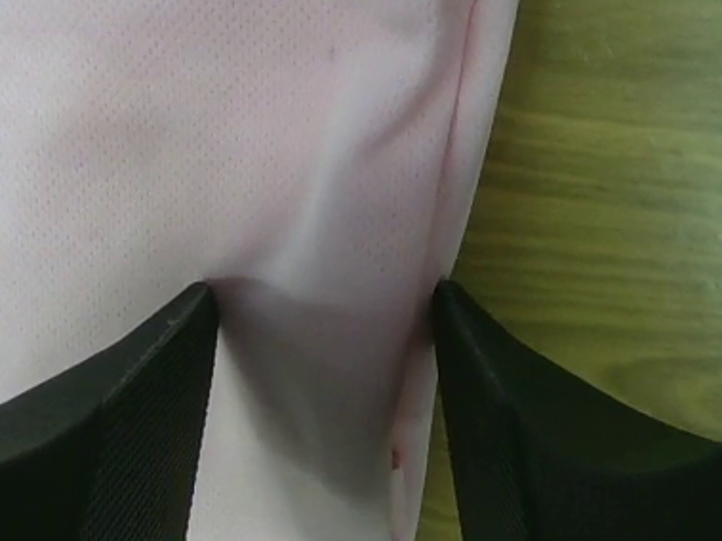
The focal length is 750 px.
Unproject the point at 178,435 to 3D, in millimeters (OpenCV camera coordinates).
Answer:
(-28, 25, 117)

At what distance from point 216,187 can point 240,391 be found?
0.147 feet

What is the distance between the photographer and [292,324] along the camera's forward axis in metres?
0.145

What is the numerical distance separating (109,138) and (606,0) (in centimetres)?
9.3

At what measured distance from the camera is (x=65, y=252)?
0.153m

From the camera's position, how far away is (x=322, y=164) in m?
0.131

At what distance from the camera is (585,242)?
0.140 meters

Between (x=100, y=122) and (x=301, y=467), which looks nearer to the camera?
(x=100, y=122)

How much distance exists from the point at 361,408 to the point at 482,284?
34 mm

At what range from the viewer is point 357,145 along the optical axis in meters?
0.126

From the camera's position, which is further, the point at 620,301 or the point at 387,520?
the point at 387,520

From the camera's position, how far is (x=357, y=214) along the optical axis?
0.130 metres

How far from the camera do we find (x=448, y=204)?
13.4 cm

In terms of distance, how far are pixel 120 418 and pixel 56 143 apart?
74 millimetres

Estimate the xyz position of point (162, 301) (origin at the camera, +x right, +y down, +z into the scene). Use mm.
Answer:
(-40, 6, 153)

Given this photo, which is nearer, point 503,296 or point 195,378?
point 195,378

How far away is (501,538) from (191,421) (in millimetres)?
60

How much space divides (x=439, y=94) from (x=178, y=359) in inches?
2.35

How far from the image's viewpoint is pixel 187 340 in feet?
0.401

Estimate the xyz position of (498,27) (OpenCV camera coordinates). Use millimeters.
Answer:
(23, -40, 121)

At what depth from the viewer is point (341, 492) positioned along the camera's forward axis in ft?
0.534
